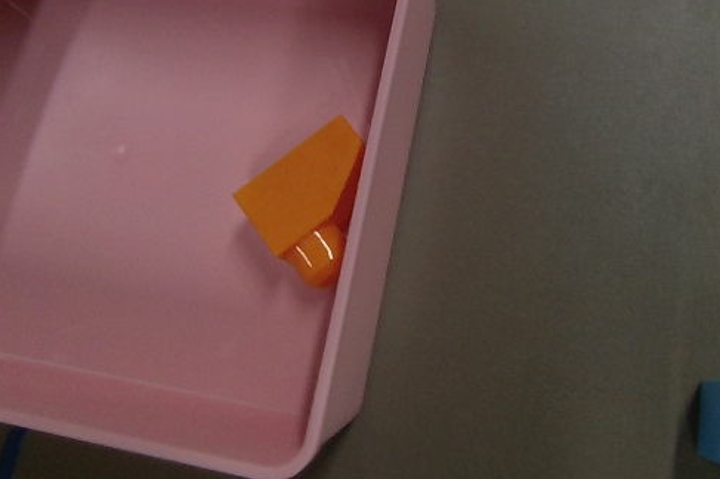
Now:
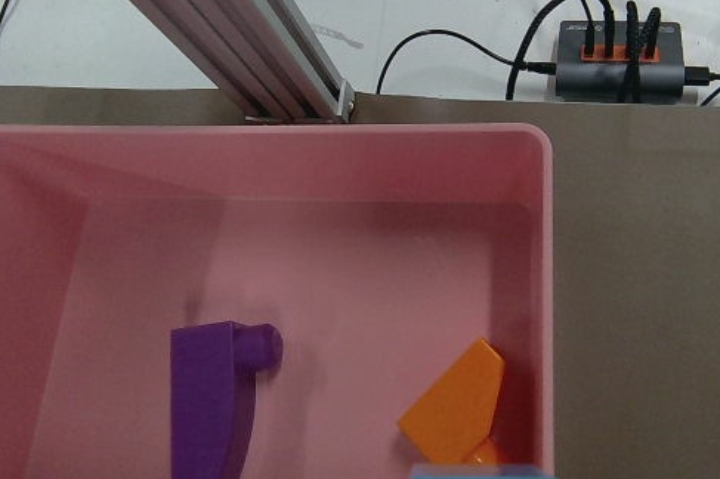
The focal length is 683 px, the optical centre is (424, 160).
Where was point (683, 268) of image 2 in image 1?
[584, 78]
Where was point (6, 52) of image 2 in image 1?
out of view
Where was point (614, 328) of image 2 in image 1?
[497, 134]
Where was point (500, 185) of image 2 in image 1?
out of view
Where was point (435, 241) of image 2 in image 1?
[320, 30]
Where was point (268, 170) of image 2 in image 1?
out of view
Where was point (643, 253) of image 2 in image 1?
[544, 59]
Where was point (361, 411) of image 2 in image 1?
[210, 197]
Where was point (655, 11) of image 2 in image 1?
out of view
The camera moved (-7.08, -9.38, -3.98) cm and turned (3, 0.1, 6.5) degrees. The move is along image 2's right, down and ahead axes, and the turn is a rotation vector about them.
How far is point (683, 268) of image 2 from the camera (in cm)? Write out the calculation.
Same point in image 1: (584, 78)
Lens distortion: small
Corrected for the turn = (584, 78) rotated by (-3, -0.1, -6.5) degrees = (574, 97)
Shift in y = 97 - 268 = -171 px
Pixels from centre = 97 - 160 = -63 px
Depth = (focal length * move down - pixels from centre * move ahead) / shift = (683 * (-9.38) - (-63) * (-3.98)) / (-171) = (-6406.54 - 250.74) / (-171) = -6657.28 / (-171) = 38.9 cm
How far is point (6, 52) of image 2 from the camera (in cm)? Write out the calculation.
Same point in image 1: out of view, so can't triangulate
Estimated depth ≈ 66.8 cm
